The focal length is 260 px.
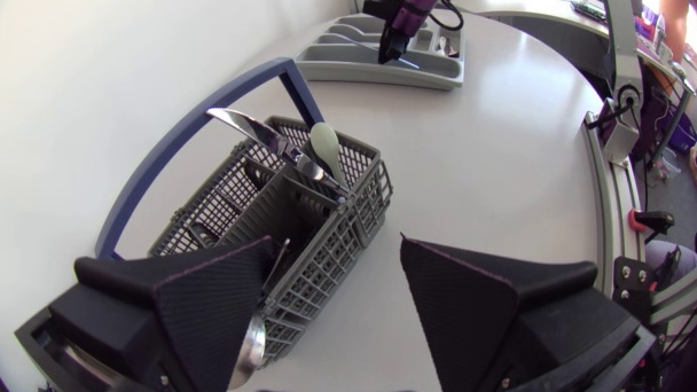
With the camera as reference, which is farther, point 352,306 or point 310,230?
point 310,230

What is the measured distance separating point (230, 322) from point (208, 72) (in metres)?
0.74

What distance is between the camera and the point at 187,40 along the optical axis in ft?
1.62

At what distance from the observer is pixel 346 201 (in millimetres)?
211

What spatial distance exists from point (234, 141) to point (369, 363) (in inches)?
17.34

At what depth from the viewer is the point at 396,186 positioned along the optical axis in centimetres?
34.1

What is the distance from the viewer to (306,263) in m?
0.19

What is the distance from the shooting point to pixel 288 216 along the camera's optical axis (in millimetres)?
264

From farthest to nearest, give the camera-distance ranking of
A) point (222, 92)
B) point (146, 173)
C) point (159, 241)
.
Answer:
1. point (159, 241)
2. point (222, 92)
3. point (146, 173)

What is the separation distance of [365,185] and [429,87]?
1.043 feet

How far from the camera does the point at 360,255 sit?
296 mm

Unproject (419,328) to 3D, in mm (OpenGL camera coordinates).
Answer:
(74, -138, -239)

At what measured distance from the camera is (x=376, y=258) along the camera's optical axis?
29.2 cm

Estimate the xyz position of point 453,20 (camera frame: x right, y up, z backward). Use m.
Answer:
(0.336, 0.536, -0.624)

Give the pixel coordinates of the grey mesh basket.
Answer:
(324,213)

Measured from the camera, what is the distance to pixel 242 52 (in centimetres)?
67.2

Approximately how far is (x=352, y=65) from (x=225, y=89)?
35.3cm

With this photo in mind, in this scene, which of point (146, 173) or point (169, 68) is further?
point (169, 68)
